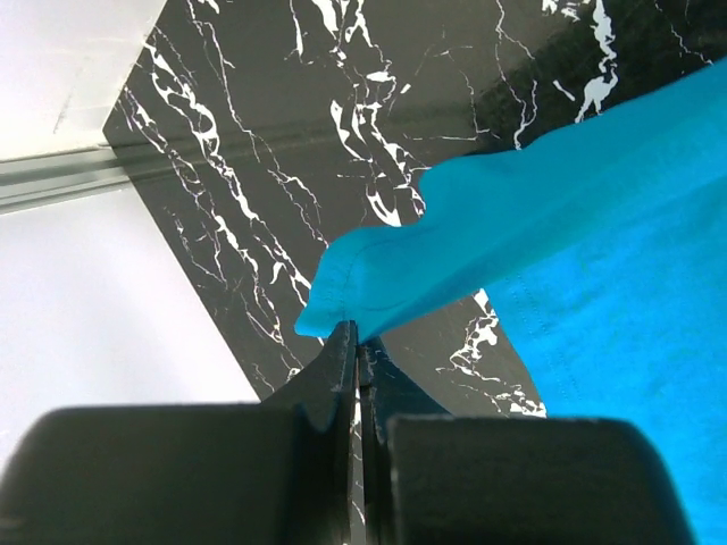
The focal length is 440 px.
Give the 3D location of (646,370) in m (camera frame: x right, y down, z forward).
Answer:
(0.131, 0.044, 0.203)

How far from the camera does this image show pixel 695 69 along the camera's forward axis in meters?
0.157

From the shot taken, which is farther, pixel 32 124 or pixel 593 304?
pixel 32 124

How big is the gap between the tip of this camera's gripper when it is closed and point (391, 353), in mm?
142

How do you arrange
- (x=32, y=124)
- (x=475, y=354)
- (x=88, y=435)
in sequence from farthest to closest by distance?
1. (x=32, y=124)
2. (x=475, y=354)
3. (x=88, y=435)

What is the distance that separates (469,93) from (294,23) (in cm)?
10.8

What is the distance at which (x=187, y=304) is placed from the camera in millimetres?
412

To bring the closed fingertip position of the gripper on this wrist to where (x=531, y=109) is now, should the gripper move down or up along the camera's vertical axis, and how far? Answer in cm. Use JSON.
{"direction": "up", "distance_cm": 9.2}

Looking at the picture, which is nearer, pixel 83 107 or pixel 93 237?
pixel 83 107

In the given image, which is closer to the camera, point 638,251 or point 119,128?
point 638,251

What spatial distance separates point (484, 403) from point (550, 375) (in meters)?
0.046

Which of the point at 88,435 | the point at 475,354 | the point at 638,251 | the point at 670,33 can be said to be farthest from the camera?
the point at 475,354

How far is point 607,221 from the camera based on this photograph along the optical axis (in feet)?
0.605

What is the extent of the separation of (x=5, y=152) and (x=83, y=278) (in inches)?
4.32

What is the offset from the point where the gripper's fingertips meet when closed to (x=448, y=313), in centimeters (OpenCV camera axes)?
(4.9, 0.2, 10.3)

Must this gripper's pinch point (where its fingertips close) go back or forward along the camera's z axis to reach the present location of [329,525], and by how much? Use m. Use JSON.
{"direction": "back", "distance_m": 0.087}

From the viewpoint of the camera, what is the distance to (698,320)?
183 mm

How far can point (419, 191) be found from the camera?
23.4 centimetres

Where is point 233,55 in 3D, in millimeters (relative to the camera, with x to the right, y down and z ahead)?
(-81, -137, 271)

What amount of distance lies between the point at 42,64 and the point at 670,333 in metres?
0.385

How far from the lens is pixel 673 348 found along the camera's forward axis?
193mm

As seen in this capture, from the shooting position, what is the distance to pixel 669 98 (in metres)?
0.156

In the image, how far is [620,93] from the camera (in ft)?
0.561

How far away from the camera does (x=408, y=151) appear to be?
0.230m

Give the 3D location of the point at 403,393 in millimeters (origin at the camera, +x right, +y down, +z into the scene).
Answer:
(8, 23, 87)

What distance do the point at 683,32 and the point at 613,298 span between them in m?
0.106

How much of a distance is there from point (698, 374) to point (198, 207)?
1.083ft
